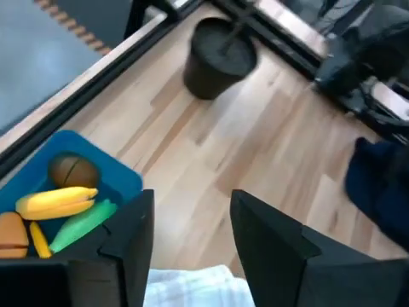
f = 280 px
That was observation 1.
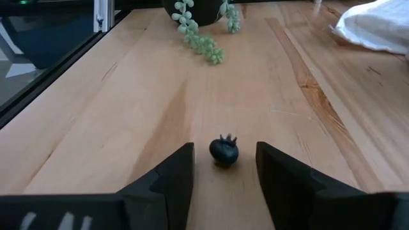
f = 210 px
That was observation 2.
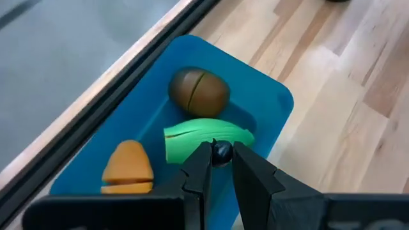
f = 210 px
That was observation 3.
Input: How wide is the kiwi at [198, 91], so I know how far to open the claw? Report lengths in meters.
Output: 0.061m
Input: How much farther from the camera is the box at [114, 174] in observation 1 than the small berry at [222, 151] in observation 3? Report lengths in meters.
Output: 0.262m
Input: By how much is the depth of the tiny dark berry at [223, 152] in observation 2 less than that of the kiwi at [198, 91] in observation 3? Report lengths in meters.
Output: 0.101m
